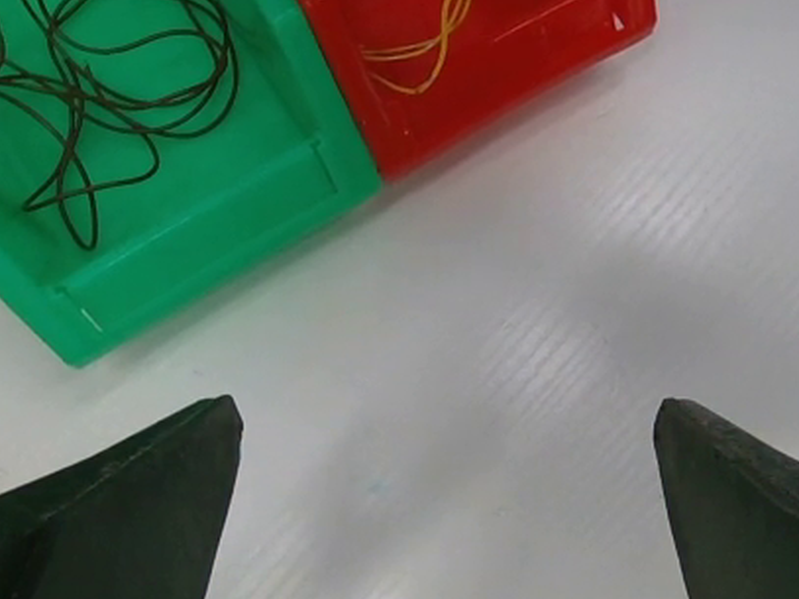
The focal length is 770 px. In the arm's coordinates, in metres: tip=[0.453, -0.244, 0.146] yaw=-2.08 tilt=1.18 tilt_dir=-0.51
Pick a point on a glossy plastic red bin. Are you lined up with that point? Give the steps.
Glossy plastic red bin: at (556, 8)
Where the gripper would land if lowered straight down: (456, 477)
Gap right in the picture ≈ 0.035 m
Gap up in the picture ≈ 0.156 m
Picture right, in the arm's axes = (cos(yaw), sin(yaw)) = (cos(-2.08), sin(-2.08)) = (-0.487, -0.873)
Picture up, in the arm's axes = (-sin(yaw), cos(yaw)) = (0.873, -0.487)
Move = gap right * picture right + gap up * picture up = 0.035 * (-0.487, -0.873) + 0.156 * (0.873, -0.487) = (0.119, -0.107) m
Goal = tip + move = (0.453, -0.244) + (0.119, -0.107) = (0.572, -0.351) m
Distance to move = sqrt(0.119^2 + (-0.107)^2) = 0.160 m
Lined up (within 0.02 m)? 0.160 >= 0.02, so no
